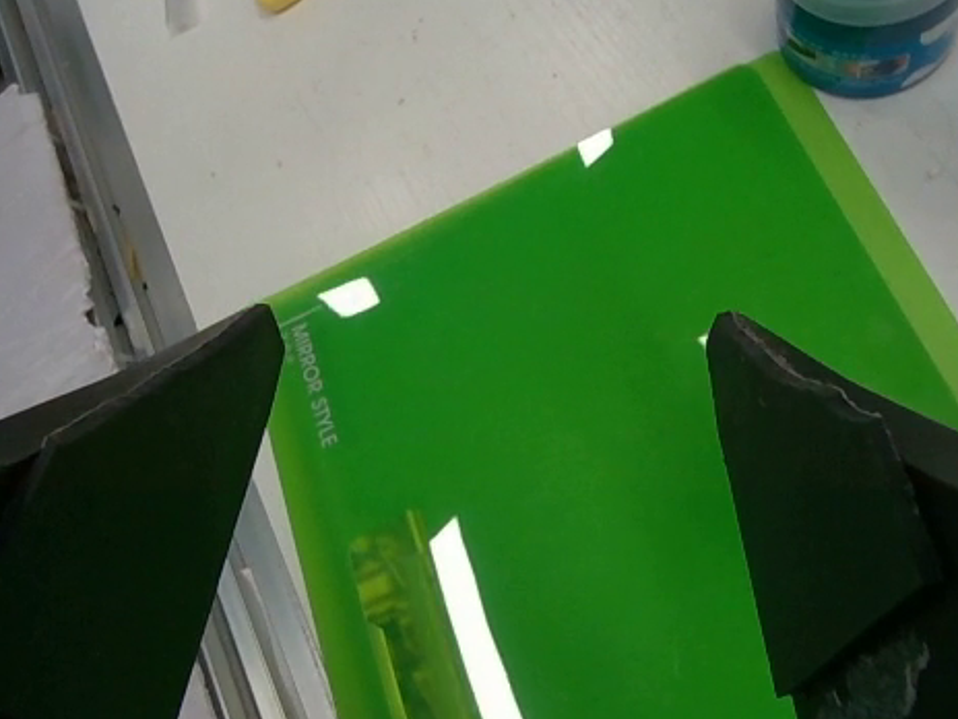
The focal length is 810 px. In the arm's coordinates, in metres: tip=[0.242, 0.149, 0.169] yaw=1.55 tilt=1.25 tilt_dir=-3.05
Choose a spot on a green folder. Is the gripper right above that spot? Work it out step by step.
Green folder: at (496, 372)
Going straight down, the gripper lands at: (641, 427)
Gap right in the picture ≈ -0.054 m
Gap up in the picture ≈ 0.022 m
Picture right, in the arm's axes = (cos(yaw), sin(yaw)) = (cos(1.55), sin(1.55)) = (0.021, 1.000)
Picture up, in the arm's axes = (-sin(yaw), cos(yaw)) = (-1.000, 0.021)
Move = gap right × picture right + gap up × picture up = -0.054 × (0.021, 1.000) + 0.022 × (-1.000, 0.021) = (-0.023, -0.054) m
Target = tip + move = (0.242, 0.149) + (-0.023, -0.054) = (0.219, 0.095) m
Distance to move = √((-0.023)² + (-0.054)²) = 0.059 m
Lined up (within 0.02 m)? 0.059 ≥ 0.02, so no
